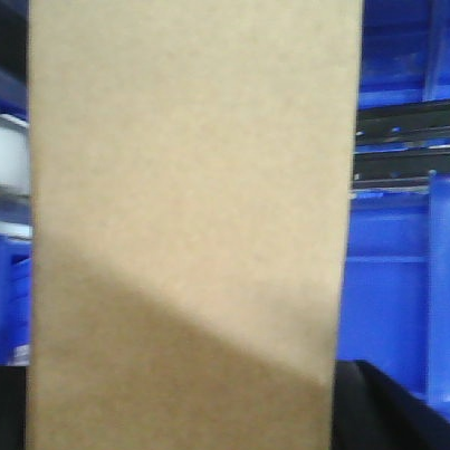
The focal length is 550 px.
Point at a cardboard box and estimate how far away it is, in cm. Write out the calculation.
Pixel: (191, 280)
Edges: (33, 267), (341, 268)
Apparent span = √((341 - 33)² + (268 - 267)²) = 308 px
Real span ≈ 4.6 cm
Distance = focal length · real span / apparent span = 550 · 4.6 / 308 = 8.2 cm
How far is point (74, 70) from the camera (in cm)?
7.9
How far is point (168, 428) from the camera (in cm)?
8.6
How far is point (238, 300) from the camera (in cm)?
8.2
